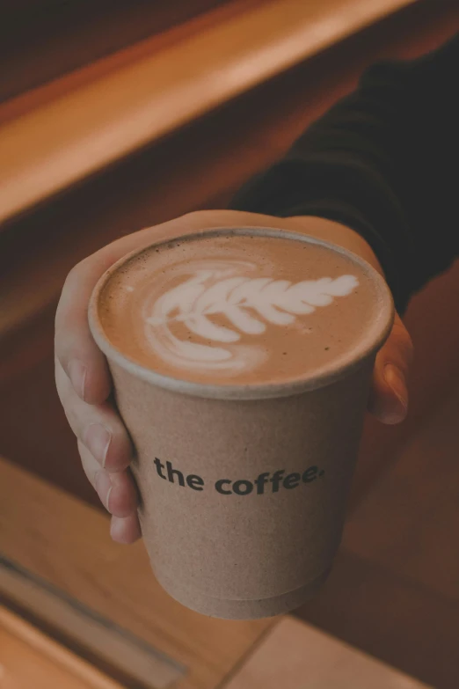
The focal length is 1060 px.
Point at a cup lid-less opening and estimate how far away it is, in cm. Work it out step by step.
Location: (259, 388)
Edges: (91, 330), (391, 325)
Size in pixels = √((391 - 91)² + (330 - 325)²) = 300 px
Actual size ≈ 8.2 cm
Distance from the camera = focal length × actual size / size in pixels = 1060 × 8.2 / 300 = 29.0 cm
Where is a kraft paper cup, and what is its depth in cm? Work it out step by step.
Location: (244, 468)
Edges: (215, 616), (295, 233)
Size in pixels = √((295 - 215)² + (616 - 233)²) = 391 px
Actual size ≈ 11.4 cm
Distance from the camera = focal length × actual size / size in pixels = 1060 × 11.4 / 391 = 30.9 cm
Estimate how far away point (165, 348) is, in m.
0.303
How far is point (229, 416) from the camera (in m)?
0.287
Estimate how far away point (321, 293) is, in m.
0.322
